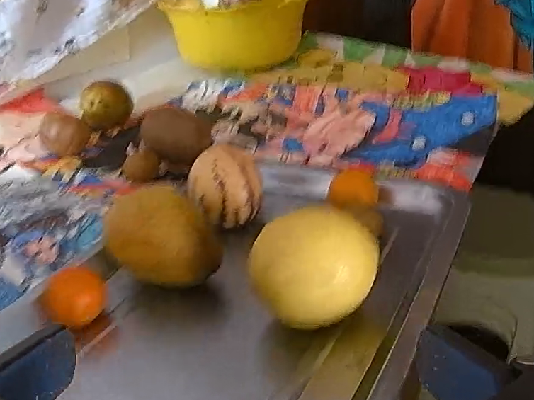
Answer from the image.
Seen from the wrist camera, is moving the round yellow fruit at (311, 264) toward the metal tray at (194, 379) a move to the right or to the left? Left
width of the round yellow fruit at (311, 264) more than 3 cm? Yes
Considering only the image's vertical axis, to reach the metal tray at (194, 379), which way does the round yellow fruit at (311, 264) need to move? Down
